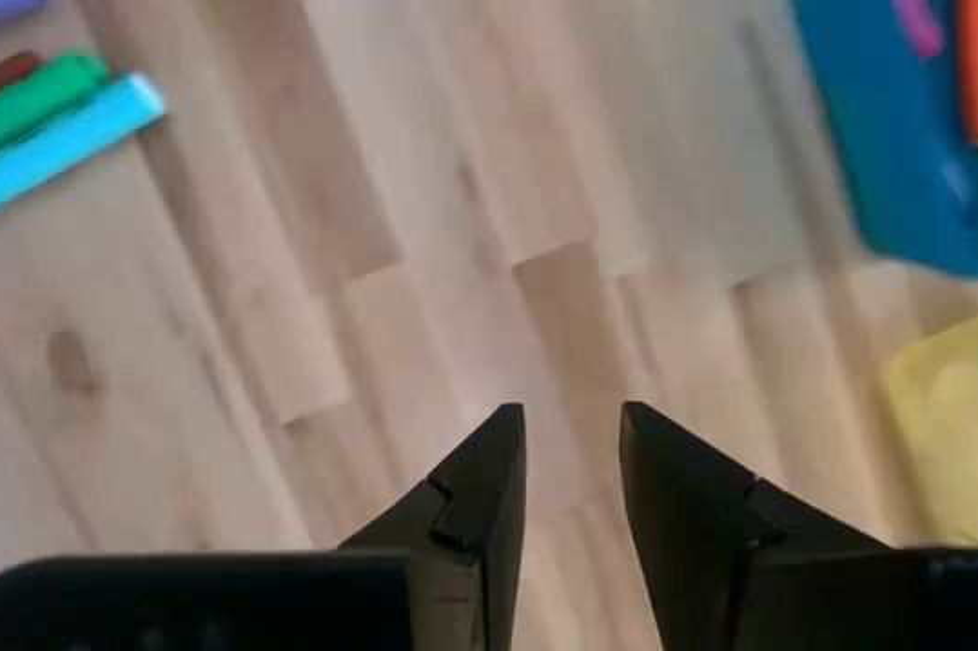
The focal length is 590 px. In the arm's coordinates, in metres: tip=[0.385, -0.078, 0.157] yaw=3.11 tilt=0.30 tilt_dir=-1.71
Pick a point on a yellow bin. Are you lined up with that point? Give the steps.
Yellow bin: at (960, 378)
Going straight down, the gripper lands at: (532, 344)
Error right in the picture ≈ 0.171 m
Error up in the picture ≈ -0.009 m
Picture right, in the arm's axes = (cos(yaw), sin(yaw)) = (cos(3.11), sin(3.11)) = (-1.000, 0.032)
Picture up, in the arm's axes = (-sin(yaw), cos(yaw)) = (-0.032, -1.000)
Move = error right · picture right + error up · picture up = 0.171 · (-1.000, 0.032) + (-0.009) · (-0.032, -1.000) = (-0.171, 0.014) m
Goal = tip + move = (0.385, -0.078) + (-0.171, 0.014) = (0.214, -0.064) m
Distance to move = √((-0.171)² + 0.014²) = 0.172 m
Lined up (within 0.02 m)? 0.172 ≥ 0.02, so no
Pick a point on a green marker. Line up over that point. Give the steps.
Green marker: at (53, 89)
Going straight down, the gripper lands at: (532, 344)
Error right in the picture ≈ -0.193 m
Error up in the picture ≈ 0.104 m
Picture right, in the arm's axes = (cos(yaw), sin(yaw)) = (cos(3.11), sin(3.11)) = (-1.000, 0.032)
Picture up, in the arm's axes = (-sin(yaw), cos(yaw)) = (-0.032, -1.000)
Move = error right · picture right + error up · picture up = -0.193 · (-1.000, 0.032) + 0.104 · (-0.032, -1.000) = (0.190, -0.110) m
Goal = tip + move = (0.385, -0.078) + (0.190, -0.110) = (0.575, -0.188) m
Distance to move = √(0.190² + (-0.110)²) = 0.220 m
Lined up before the move (within 0.02 m)? 0.220 ≥ 0.02, so no
